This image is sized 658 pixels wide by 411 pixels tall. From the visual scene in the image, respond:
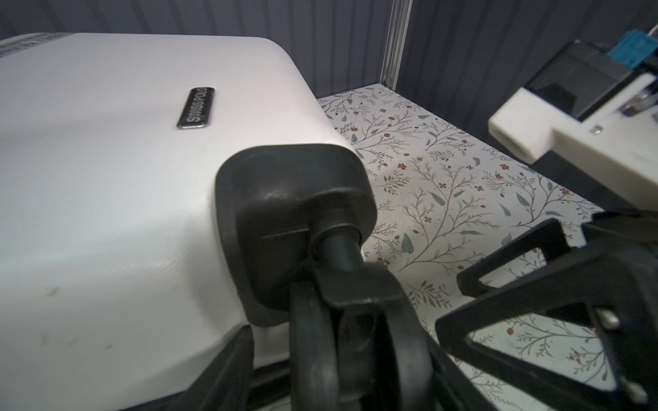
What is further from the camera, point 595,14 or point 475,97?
point 475,97

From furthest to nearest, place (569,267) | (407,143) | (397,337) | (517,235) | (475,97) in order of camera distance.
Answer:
1. (475,97)
2. (407,143)
3. (517,235)
4. (569,267)
5. (397,337)

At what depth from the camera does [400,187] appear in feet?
1.323

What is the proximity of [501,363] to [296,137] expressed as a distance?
0.135 meters

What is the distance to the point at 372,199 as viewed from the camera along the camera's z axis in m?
0.105

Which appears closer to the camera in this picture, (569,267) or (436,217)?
(569,267)

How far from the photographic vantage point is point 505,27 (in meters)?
0.453

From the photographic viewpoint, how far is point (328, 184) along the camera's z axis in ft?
0.309

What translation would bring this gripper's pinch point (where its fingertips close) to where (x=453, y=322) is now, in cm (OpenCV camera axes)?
(6.2, 0.3, 2.0)

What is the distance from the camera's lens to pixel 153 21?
0.411 metres

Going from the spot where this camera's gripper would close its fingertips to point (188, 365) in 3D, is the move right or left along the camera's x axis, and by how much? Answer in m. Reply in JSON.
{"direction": "left", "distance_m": 0.057}

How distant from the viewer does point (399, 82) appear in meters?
0.728

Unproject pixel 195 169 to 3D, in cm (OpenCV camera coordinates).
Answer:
(-5.6, -1.4, 9.7)

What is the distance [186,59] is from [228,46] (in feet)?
0.173

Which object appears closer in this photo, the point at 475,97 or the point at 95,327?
the point at 95,327

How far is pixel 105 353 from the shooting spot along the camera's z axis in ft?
0.254

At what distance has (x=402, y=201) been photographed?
38.1cm

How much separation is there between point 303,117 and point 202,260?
0.090 metres

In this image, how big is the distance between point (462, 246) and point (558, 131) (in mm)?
245

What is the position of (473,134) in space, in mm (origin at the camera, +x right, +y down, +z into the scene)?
(363, -169, 580)

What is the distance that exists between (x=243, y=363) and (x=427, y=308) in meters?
0.244

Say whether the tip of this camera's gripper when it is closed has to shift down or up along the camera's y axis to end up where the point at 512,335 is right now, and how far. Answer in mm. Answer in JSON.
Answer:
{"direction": "down", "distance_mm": 82}

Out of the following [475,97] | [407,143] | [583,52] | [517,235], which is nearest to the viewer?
[583,52]

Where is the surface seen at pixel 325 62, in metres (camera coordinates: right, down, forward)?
(-0.010, -0.361, 0.621)

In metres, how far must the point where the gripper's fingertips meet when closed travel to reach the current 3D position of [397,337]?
0.041

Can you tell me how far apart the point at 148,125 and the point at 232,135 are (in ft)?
0.153

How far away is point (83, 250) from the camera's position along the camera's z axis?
7.0 centimetres
